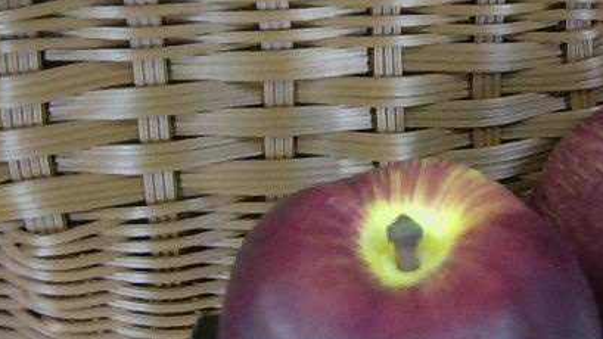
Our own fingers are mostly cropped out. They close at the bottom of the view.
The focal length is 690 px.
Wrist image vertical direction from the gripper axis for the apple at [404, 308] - Up
